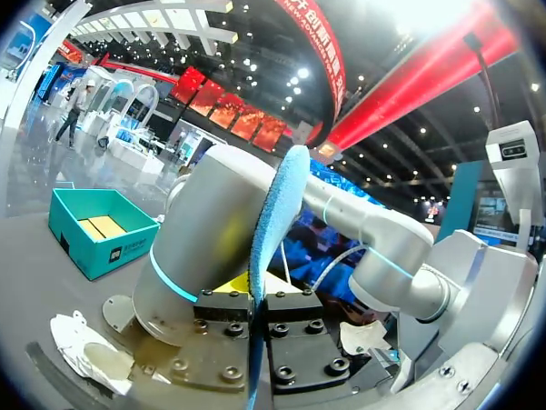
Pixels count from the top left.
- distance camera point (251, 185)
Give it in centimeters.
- 12.5 cm
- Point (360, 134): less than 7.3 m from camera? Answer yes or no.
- yes
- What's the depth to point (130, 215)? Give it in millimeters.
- 664 mm
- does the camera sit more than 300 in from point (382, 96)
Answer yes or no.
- no
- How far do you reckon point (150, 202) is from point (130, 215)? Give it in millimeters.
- 3060 mm
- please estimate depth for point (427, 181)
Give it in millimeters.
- 5333 mm
